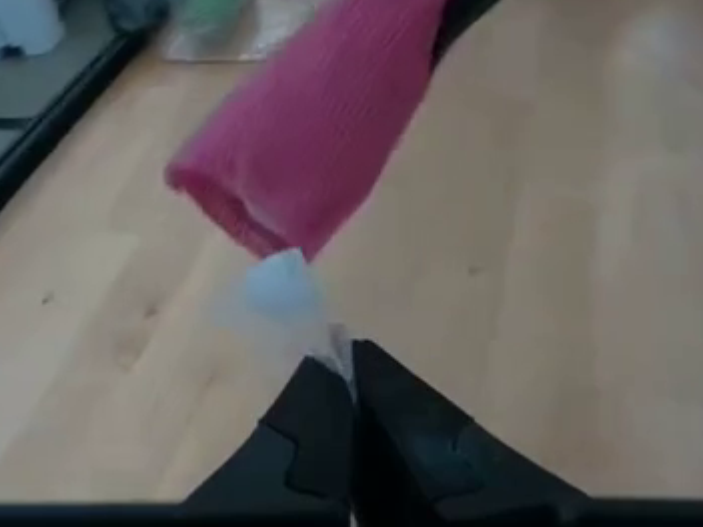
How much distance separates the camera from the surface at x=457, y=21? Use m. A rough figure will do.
0.18
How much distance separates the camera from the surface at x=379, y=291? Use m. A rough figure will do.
0.34
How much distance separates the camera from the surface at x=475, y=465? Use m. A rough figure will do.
0.07
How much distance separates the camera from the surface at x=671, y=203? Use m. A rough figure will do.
0.36
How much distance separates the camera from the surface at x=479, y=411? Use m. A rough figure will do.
0.29
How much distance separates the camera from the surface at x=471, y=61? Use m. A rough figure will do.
0.48
